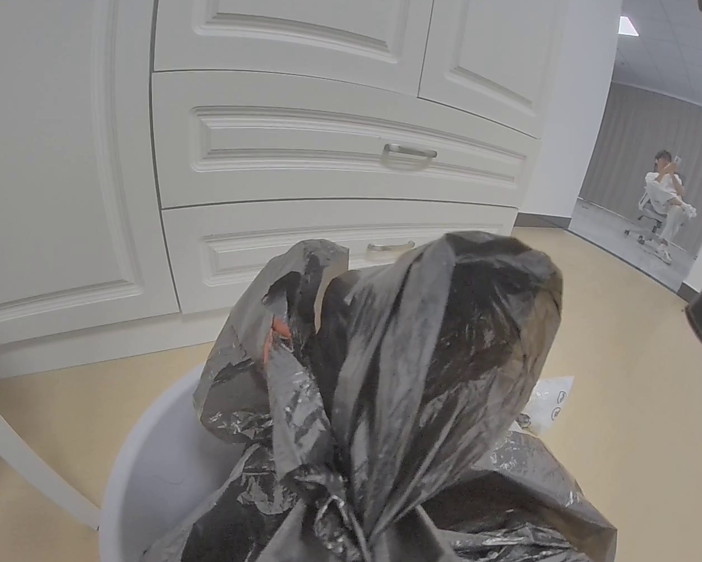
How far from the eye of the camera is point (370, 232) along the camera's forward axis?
1.787 feet

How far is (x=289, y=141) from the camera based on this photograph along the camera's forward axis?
1.313 ft

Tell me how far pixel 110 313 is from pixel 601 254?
2339 millimetres

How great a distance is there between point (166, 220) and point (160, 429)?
1.091 feet

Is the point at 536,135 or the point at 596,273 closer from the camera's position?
the point at 536,135

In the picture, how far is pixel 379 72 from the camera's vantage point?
0.399 metres

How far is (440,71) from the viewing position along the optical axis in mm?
435

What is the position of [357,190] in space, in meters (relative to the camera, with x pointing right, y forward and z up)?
(0.011, 0.487, 0.153)

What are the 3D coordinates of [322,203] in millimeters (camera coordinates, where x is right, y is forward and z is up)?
(-47, 473, 127)

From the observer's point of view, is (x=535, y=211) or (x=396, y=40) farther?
(x=535, y=211)

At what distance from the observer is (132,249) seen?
369mm

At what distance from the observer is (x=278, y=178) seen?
0.420 m

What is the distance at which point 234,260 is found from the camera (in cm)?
45.6

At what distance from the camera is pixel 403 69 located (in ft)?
1.347

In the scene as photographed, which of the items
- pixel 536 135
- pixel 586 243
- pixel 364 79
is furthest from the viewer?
pixel 586 243

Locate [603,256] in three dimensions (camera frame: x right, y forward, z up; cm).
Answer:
(163.4, 151.2, 19.8)

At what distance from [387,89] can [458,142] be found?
0.184 m

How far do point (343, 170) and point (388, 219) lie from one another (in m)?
0.132

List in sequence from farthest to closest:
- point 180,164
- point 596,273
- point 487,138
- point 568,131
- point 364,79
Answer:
point 568,131
point 596,273
point 487,138
point 364,79
point 180,164

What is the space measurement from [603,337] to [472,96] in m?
0.759

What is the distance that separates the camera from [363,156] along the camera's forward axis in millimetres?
459

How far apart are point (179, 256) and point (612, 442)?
2.720 ft

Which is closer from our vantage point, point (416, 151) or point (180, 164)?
point (180, 164)
